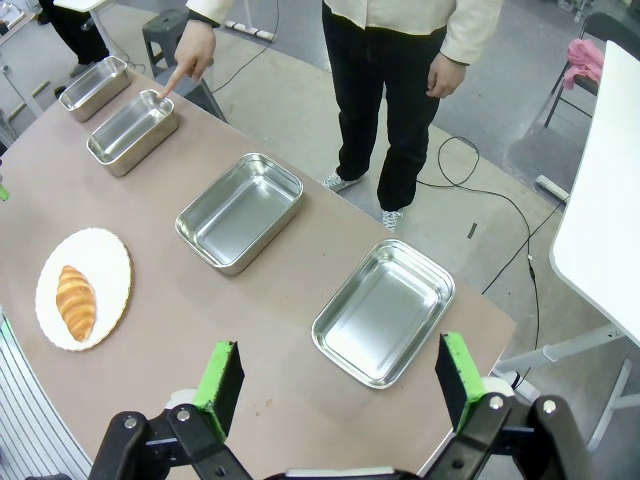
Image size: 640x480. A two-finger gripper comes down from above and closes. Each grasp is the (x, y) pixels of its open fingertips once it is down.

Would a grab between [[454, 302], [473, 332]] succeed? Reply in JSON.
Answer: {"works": false, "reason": "finger_hits_object"}

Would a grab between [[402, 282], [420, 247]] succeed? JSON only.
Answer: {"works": true}

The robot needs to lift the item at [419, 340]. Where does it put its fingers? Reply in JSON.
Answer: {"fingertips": [[338, 273], [367, 295]]}

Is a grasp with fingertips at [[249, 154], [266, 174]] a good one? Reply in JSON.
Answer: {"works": false, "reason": "slips"}

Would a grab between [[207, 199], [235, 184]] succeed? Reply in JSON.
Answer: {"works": false, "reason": "too_narrow"}

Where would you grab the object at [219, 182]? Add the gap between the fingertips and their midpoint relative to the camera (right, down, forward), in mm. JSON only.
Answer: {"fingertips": [[185, 259], [205, 237]], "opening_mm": 47, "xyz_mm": [-193, 2, 535]}

